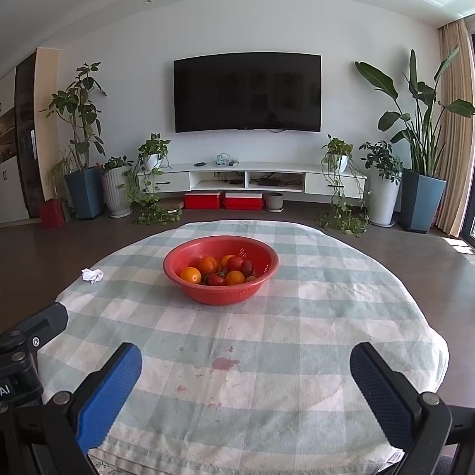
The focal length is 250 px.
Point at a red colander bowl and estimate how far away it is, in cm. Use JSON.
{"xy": [187, 254], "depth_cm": 48.1}
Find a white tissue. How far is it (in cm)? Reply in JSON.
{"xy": [93, 277], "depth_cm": 45.6}
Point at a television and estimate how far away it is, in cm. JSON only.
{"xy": [249, 90], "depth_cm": 185.2}
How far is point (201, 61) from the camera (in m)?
1.715
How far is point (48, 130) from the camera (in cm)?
201.4
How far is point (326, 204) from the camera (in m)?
2.413
